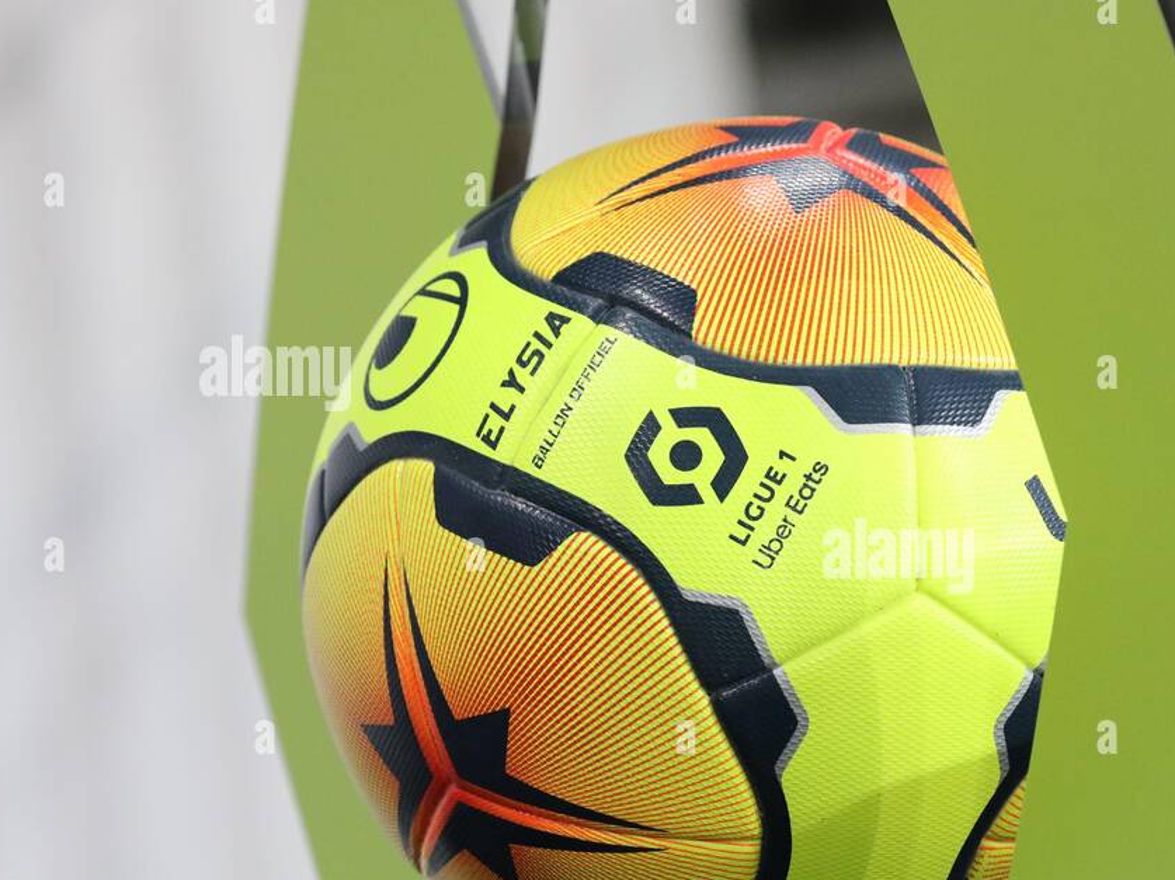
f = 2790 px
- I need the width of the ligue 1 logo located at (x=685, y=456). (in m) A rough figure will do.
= 0.03
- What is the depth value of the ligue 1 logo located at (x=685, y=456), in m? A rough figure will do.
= 0.67
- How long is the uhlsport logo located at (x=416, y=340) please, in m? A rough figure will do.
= 0.04
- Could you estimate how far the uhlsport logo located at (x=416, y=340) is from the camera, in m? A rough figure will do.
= 0.72
